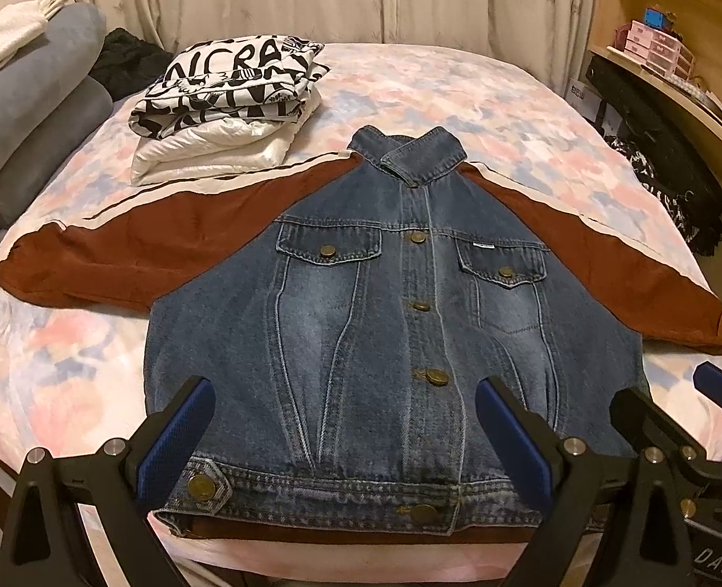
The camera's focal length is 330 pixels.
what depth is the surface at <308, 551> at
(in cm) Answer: 17.8 cm
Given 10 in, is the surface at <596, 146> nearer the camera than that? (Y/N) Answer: N
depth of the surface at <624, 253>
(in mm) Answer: 398 mm
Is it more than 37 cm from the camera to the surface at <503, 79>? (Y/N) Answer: Y
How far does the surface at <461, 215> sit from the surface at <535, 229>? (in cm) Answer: 11.1 cm
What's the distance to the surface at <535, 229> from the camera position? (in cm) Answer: 39.5 cm
